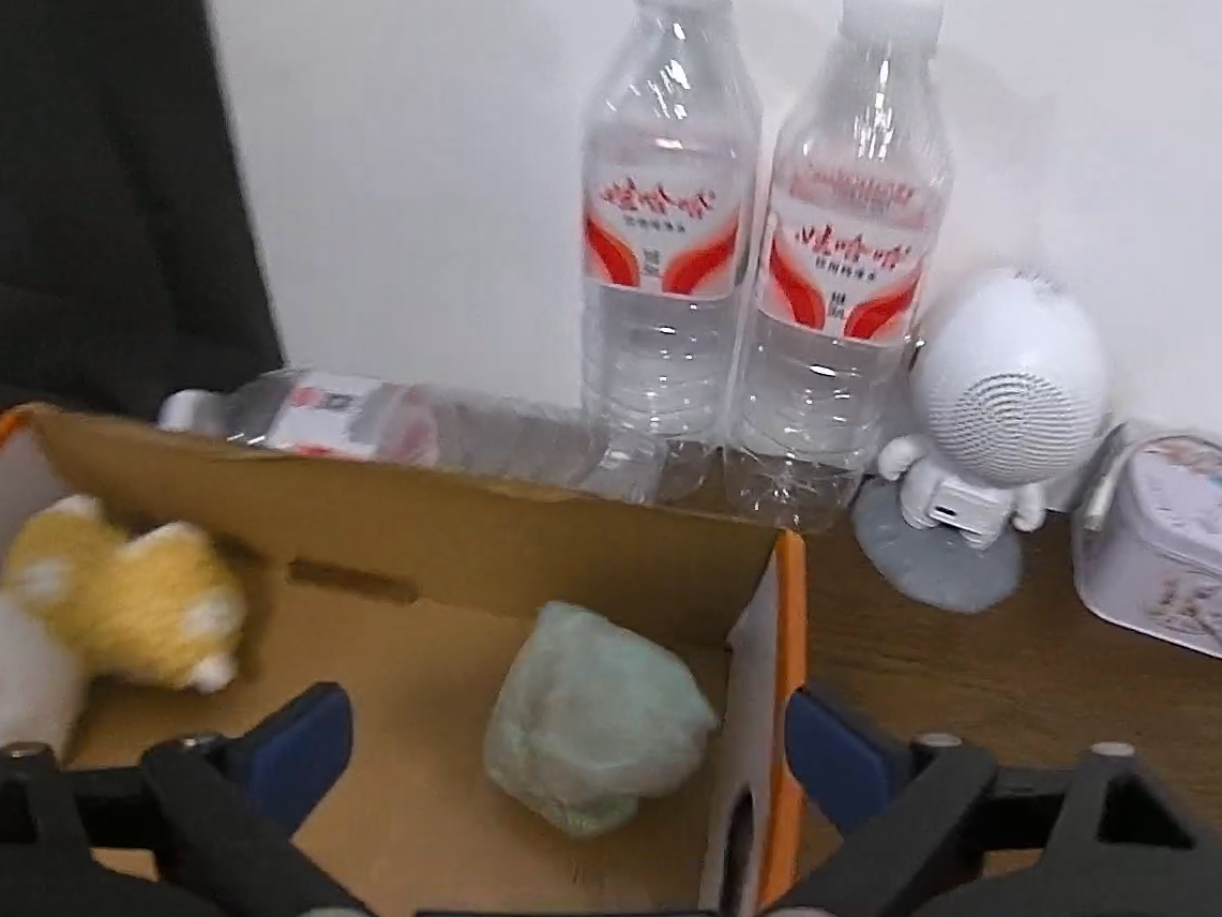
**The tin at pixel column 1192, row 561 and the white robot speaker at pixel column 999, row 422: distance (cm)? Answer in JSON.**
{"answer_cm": 12.4}

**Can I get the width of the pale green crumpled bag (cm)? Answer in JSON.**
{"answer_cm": 6.3}

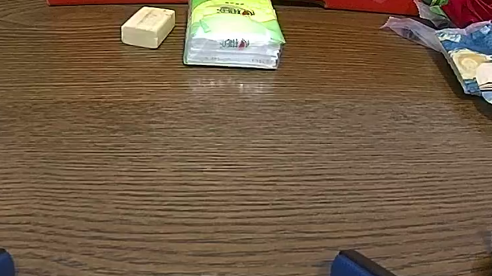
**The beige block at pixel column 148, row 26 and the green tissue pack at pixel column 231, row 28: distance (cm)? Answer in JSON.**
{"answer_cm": 4.8}

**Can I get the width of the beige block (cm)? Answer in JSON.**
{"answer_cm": 2.8}

